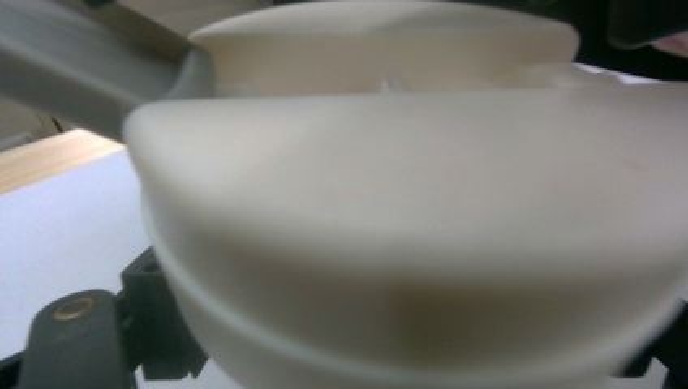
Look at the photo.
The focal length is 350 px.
depth from camera for the point at (68, 253)
Measure in mm. Return JSON.
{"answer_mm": 169}
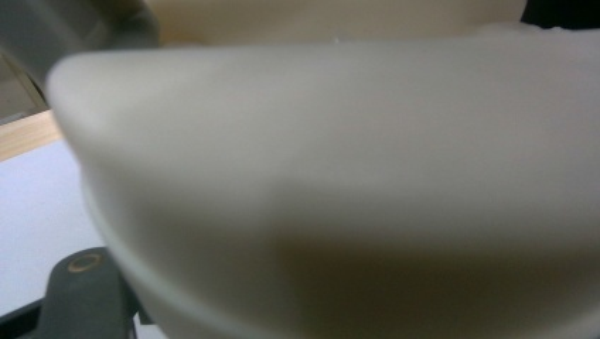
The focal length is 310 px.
depth from camera for the point at (43, 182)
Measure in mm. Return JSON.
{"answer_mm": 183}
